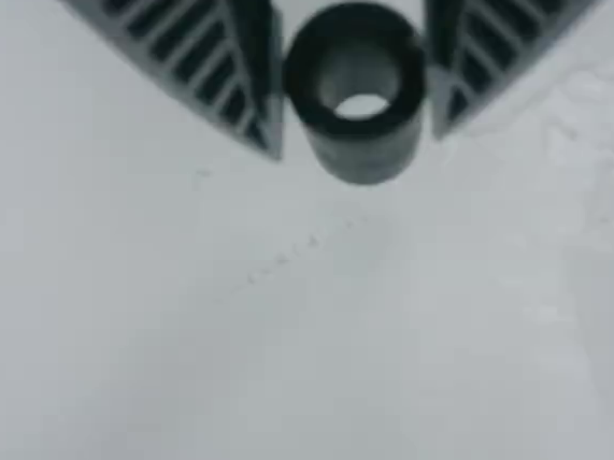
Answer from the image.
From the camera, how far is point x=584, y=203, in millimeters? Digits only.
181
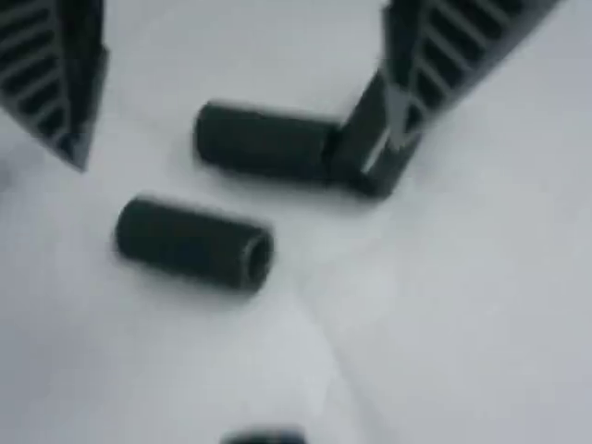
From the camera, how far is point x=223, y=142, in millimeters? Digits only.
177
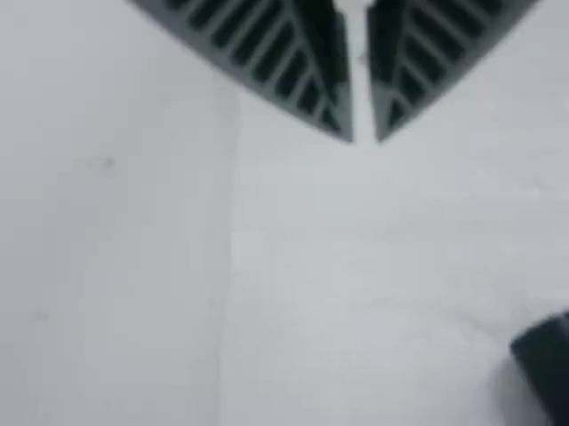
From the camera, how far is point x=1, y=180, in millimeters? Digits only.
212
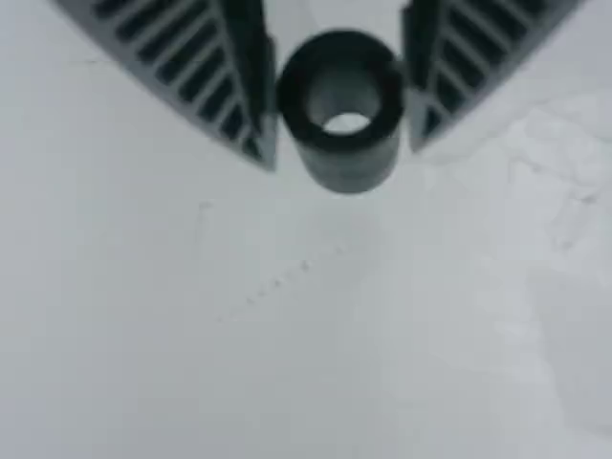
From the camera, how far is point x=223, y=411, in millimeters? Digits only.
199
